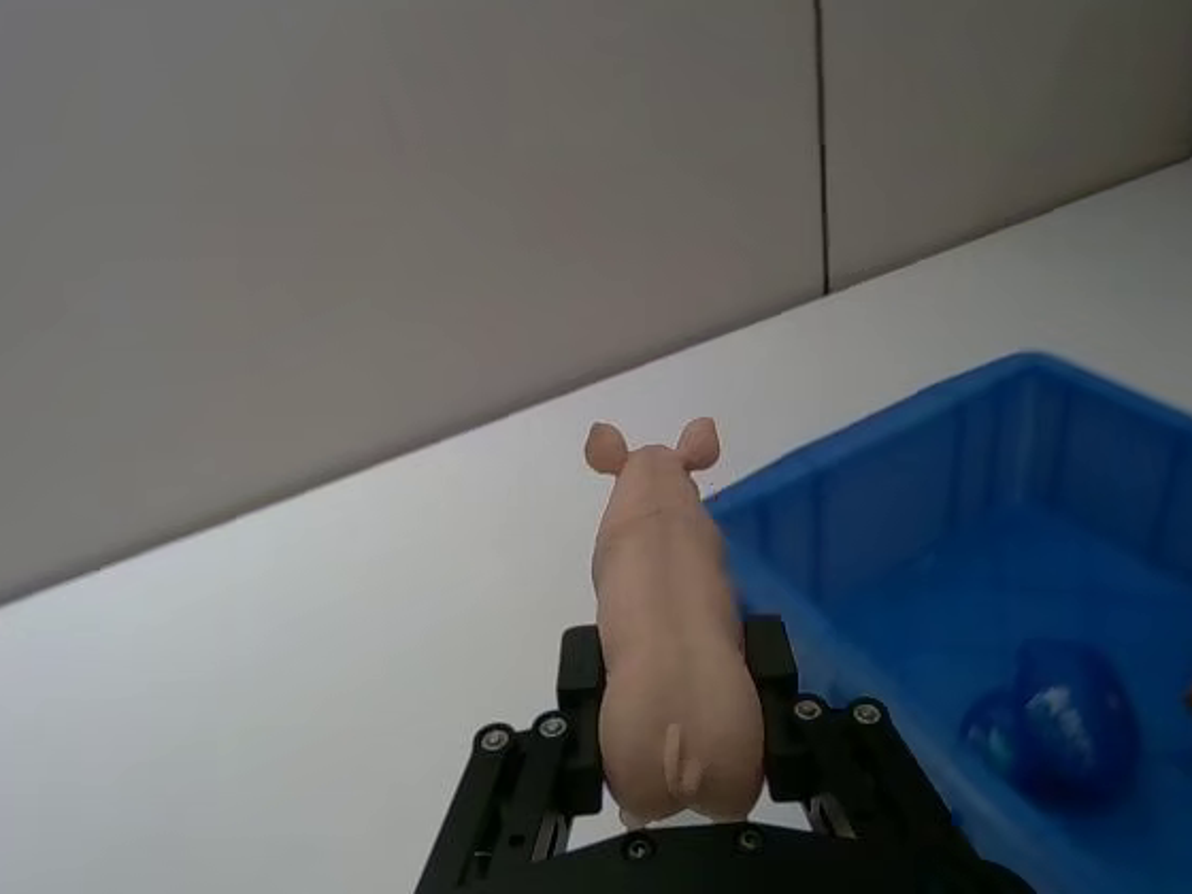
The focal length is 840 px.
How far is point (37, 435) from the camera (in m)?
0.38
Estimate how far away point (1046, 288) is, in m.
0.55
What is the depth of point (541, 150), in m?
0.45
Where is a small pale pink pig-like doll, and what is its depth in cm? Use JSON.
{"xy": [680, 724], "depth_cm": 14.8}
